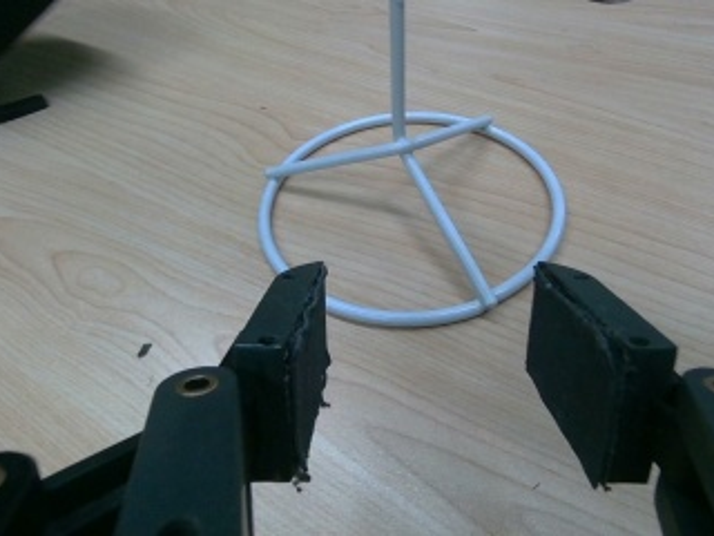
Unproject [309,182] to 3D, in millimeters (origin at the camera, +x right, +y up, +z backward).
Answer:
(-23, 41, -235)

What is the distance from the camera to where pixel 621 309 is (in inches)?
3.11

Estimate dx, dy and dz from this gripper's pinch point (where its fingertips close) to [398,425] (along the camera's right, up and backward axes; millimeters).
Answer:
(-3, -41, -41)

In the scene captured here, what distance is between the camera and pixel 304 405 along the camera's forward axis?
7.9 centimetres

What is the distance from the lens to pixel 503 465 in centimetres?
14.0

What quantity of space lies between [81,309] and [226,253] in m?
0.060

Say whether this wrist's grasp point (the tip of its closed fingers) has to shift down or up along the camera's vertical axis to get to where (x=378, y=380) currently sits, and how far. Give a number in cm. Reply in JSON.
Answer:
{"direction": "down", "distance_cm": 2.9}

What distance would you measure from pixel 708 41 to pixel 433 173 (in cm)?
21.3

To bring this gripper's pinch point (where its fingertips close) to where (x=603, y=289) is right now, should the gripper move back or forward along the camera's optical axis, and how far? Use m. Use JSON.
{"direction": "back", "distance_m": 0.025}

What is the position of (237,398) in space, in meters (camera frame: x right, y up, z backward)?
(-0.016, -0.017, -0.065)

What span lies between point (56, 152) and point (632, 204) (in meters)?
0.294

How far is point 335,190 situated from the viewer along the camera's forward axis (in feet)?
0.749

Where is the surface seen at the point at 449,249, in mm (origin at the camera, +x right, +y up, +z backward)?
(38, 8, -197)

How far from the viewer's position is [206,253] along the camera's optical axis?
0.694 feet

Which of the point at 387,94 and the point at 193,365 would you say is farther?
the point at 387,94

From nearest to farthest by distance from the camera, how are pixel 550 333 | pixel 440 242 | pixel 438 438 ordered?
pixel 550 333 → pixel 438 438 → pixel 440 242

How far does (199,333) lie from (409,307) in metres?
0.079

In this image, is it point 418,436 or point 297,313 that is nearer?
point 297,313

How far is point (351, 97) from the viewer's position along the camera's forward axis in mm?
282

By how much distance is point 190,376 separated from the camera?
0.230ft

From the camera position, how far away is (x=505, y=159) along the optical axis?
9.08 inches

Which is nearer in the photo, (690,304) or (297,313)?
(297,313)

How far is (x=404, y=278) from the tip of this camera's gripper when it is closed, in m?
0.079

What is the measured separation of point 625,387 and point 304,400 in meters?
0.049

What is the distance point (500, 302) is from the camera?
0.582 feet

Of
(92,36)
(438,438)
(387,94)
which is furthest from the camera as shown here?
(92,36)

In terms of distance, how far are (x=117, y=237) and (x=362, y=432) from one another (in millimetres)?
146
